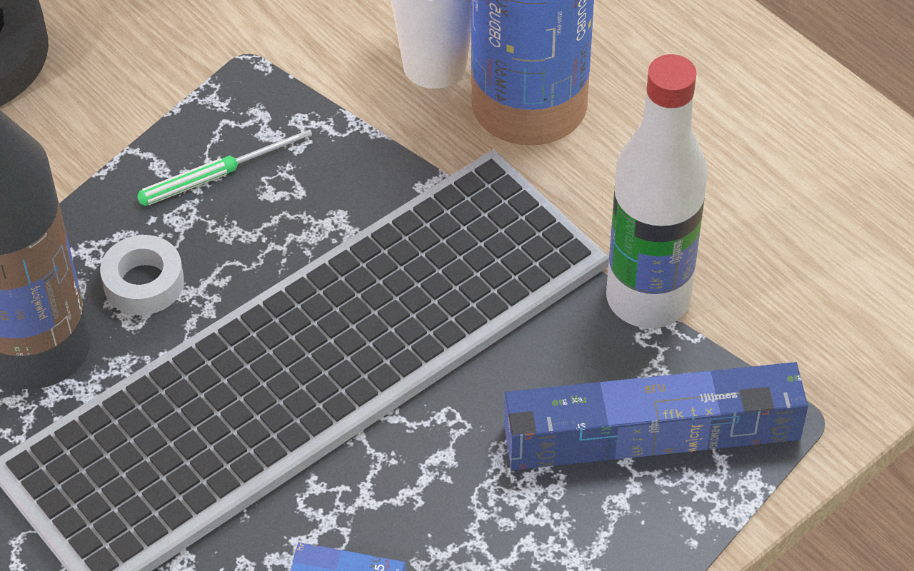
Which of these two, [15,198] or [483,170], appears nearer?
[15,198]

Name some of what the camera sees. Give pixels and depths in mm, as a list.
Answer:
- bottle (658, 203): 1417 mm
- screwdriver (205, 173): 1599 mm

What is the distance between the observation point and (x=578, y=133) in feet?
5.37

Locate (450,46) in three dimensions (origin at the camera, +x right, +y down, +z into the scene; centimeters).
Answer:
(-0.5, -17.8, 162.4)

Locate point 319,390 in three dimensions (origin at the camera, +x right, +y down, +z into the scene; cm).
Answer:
(-9.3, 7.1, 147.6)

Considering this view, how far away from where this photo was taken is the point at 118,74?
5.498ft

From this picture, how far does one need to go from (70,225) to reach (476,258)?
0.977 feet

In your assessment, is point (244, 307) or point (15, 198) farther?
point (244, 307)

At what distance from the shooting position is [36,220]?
1.37m

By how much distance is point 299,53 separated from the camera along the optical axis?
1688 mm

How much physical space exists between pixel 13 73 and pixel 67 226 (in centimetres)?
13.8

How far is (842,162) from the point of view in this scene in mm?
1619

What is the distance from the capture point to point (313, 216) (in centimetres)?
158.8

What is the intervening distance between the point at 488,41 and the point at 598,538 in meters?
0.37

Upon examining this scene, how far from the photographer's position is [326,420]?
1.46 m

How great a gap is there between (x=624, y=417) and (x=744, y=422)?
8.1 cm

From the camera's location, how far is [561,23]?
1.53 metres

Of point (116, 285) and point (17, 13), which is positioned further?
point (17, 13)
